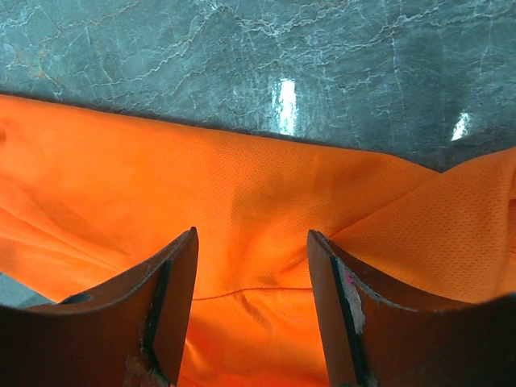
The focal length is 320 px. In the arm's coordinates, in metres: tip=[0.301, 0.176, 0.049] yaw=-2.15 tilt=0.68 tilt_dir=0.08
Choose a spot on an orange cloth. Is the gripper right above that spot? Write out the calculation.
Orange cloth: at (99, 187)
Spot straight below the gripper: (273, 218)
Offset right in the picture: about -0.142 m
Offset up in the picture: about -0.003 m
Picture right, in the arm's axes = (cos(yaw), sin(yaw)) = (cos(-2.15), sin(-2.15)) = (-0.547, -0.837)
Picture up, in the arm's axes = (-sin(yaw), cos(yaw)) = (0.837, -0.547)
Move = offset right * picture right + offset up * picture up = -0.142 * (-0.547, -0.837) + (-0.003) * (0.837, -0.547) = (0.075, 0.120) m
Target = tip + move = (0.301, 0.176) + (0.075, 0.120) = (0.376, 0.296) m
Length of the move = sqrt(0.075^2 + 0.120^2) = 0.142 m
Lined up (within 0.02 m)? 0.142 >= 0.02, so no
